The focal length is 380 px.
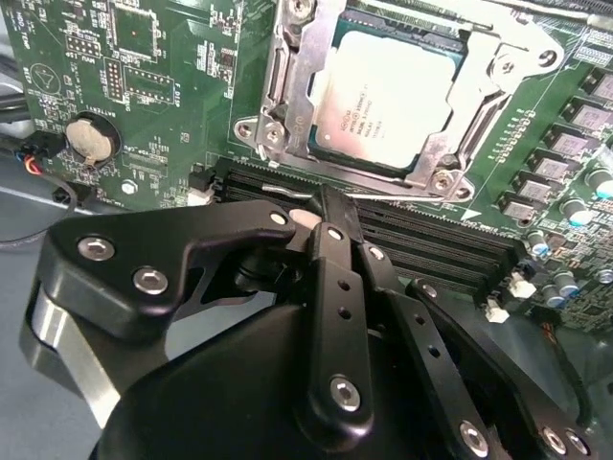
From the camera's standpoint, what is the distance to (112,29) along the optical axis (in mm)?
139

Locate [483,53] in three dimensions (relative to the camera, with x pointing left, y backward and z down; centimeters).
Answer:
(-5.7, -12.0, -5.6)

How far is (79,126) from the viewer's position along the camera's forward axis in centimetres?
16.1

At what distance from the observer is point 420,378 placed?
76 millimetres

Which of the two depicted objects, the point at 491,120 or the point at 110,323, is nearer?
the point at 110,323

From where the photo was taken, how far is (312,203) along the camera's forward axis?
0.151 metres

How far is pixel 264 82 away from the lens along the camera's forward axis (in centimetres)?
13.9

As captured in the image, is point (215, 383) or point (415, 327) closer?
point (215, 383)

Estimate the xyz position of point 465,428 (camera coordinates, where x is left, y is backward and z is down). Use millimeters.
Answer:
(-29, -67, 36)

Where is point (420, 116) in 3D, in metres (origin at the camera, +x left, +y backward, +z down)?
(-0.041, -0.135, -0.040)

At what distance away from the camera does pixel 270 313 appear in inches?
3.28

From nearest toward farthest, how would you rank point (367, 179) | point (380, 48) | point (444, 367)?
point (444, 367) → point (380, 48) → point (367, 179)

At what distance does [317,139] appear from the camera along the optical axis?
14.7 cm

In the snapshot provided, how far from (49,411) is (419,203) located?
6.29 inches

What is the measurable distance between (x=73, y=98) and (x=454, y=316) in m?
0.171

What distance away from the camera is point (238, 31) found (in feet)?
0.435

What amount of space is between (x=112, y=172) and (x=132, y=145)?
0.072ft

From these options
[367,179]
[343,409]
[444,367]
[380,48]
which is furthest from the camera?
[367,179]

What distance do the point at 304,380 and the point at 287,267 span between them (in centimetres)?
5.0

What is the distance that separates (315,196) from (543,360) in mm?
143

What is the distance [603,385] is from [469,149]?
130mm

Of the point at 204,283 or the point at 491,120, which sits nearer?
the point at 204,283

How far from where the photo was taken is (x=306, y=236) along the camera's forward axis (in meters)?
0.120
